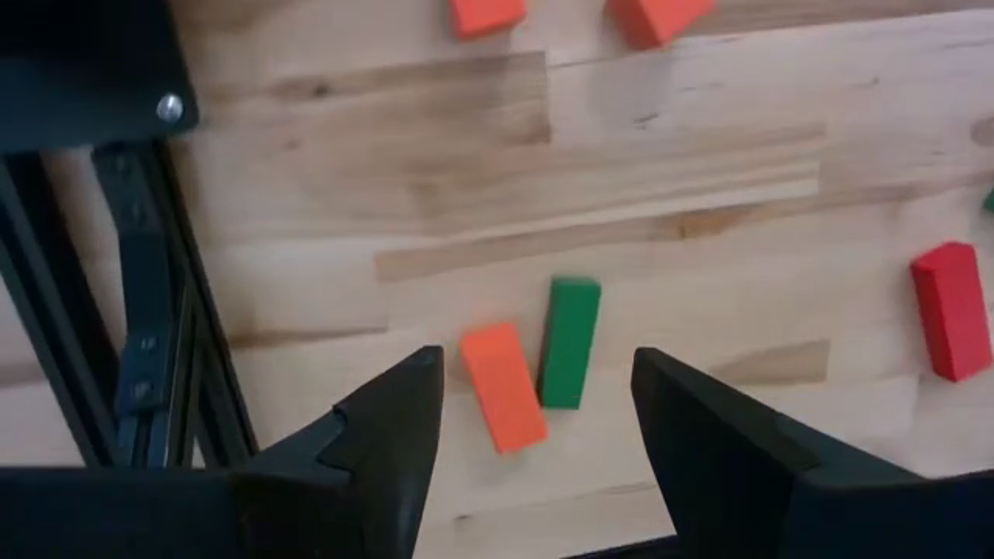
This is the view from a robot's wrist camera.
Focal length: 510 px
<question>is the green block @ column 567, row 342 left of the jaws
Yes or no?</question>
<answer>no</answer>
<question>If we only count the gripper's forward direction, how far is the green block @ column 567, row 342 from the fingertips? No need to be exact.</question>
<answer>Approximately 15 cm.</answer>
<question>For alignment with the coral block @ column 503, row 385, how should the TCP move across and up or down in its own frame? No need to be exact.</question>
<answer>1 cm left, then 8 cm down.</answer>
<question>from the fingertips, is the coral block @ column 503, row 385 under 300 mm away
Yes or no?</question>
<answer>yes</answer>
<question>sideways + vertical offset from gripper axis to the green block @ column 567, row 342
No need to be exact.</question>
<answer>3 cm right, then 7 cm down.</answer>
